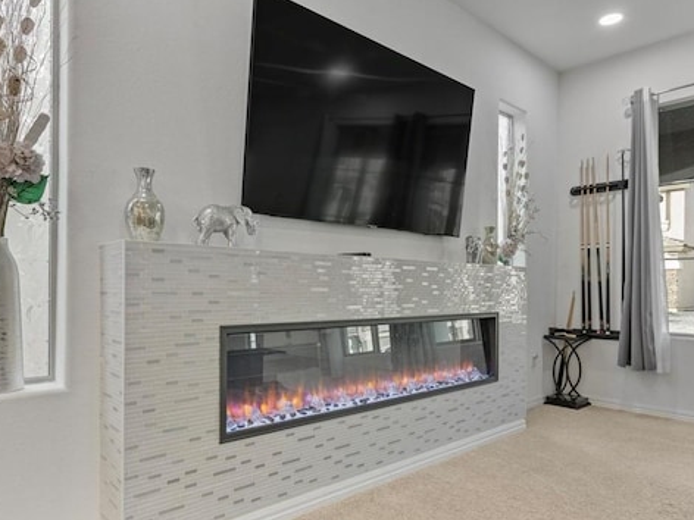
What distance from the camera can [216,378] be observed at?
198 centimetres

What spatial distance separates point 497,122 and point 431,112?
1054mm

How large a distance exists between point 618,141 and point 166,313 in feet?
13.1

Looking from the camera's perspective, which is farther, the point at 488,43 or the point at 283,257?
the point at 488,43

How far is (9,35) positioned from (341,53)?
1.50 metres

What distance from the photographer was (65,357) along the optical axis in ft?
6.10

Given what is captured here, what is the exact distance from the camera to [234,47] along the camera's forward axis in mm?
2380

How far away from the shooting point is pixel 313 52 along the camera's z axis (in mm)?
2543

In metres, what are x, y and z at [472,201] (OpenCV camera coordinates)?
(0.93, -0.43, 3.79)

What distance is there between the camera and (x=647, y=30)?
393 cm

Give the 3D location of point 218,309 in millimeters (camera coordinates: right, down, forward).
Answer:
(-514, 197, 1992)

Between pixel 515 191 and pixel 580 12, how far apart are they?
4.32 feet

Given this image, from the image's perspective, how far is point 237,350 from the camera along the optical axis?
6.95ft

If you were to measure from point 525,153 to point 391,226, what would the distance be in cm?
185

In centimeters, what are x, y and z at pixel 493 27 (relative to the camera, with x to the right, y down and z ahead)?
(111, -177, 392)

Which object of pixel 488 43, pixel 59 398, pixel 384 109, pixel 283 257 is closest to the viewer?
pixel 59 398

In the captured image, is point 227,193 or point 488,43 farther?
point 488,43

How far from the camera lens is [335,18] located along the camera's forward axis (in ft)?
9.31

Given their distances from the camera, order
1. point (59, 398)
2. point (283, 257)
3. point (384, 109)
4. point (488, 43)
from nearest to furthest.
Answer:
point (59, 398)
point (283, 257)
point (384, 109)
point (488, 43)

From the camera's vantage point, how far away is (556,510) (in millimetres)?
2261

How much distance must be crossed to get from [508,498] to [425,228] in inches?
64.1

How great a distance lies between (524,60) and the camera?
14.1 feet

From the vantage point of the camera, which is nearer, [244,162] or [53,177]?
[53,177]
